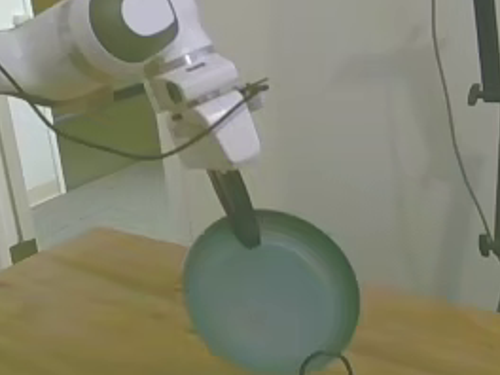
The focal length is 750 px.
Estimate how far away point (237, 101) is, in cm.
75.0
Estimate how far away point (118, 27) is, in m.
0.708
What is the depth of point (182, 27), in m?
0.791
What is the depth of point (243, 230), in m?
0.835
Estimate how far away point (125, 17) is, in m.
0.713
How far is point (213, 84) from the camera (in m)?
0.750
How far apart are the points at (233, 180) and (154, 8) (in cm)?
21.0
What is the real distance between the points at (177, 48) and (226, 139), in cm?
11.8
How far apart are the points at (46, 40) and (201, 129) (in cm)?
18.5
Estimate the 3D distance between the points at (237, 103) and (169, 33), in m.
0.098
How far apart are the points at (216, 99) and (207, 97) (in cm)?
1.1
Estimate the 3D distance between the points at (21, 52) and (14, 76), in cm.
3.0
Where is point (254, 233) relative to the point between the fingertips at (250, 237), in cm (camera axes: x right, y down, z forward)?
0.4, -0.5, -0.8
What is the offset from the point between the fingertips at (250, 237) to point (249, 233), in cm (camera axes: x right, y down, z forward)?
-0.3, -0.6, -1.0
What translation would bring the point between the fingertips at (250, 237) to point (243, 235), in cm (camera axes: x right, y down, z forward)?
-0.9, -0.4, -1.2
